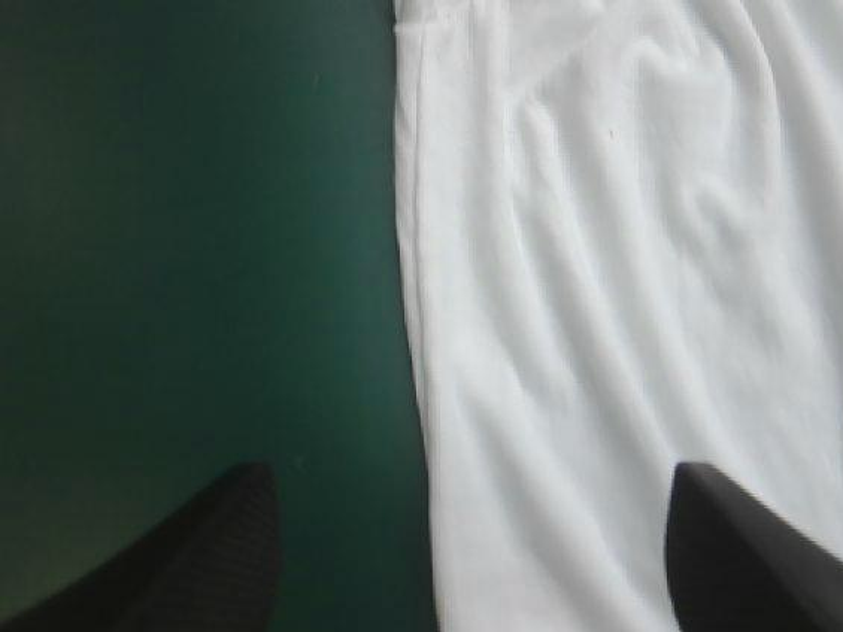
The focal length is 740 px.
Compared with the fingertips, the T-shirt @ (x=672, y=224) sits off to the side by 7 centimetres to the right.
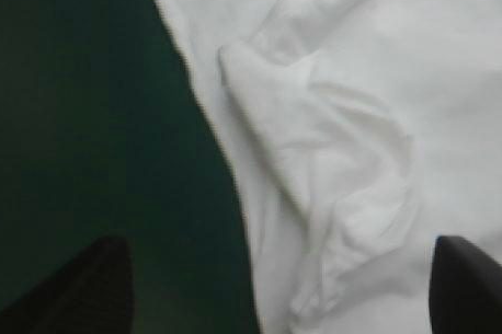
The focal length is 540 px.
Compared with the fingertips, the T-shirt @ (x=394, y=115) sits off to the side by 7 centimetres to the right.
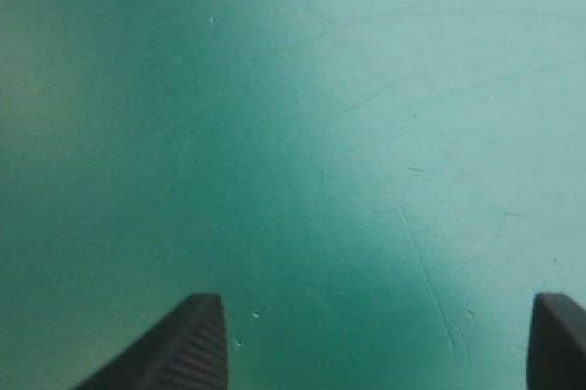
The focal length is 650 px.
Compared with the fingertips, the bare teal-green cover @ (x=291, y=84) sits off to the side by 4 centimetres to the left.
